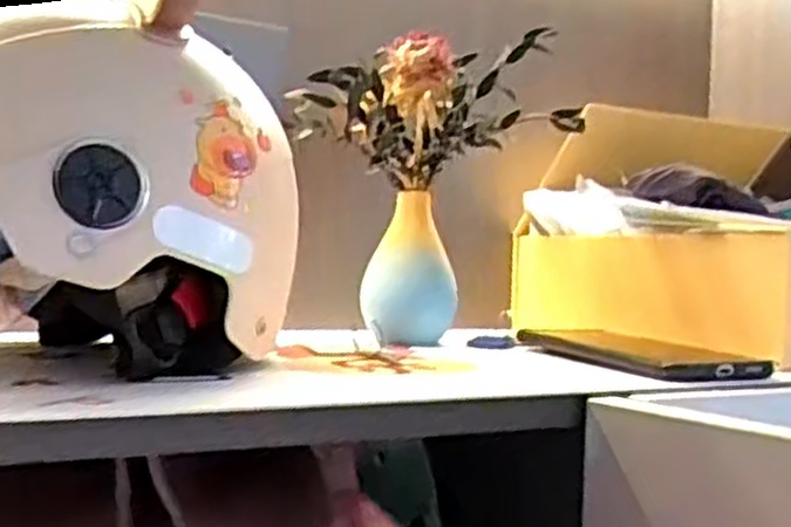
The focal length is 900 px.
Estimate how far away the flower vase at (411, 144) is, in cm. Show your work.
Edge pixels: (325, 67), (433, 346)
Physical span ~ 20.6 cm
Span in pixels = sqrt((433 - 325)**2 + (346 - 67)**2) = 299 px
Depth = focal length * physical span / span in pixels = 900 * 20.6 / 299 = 62.0 cm
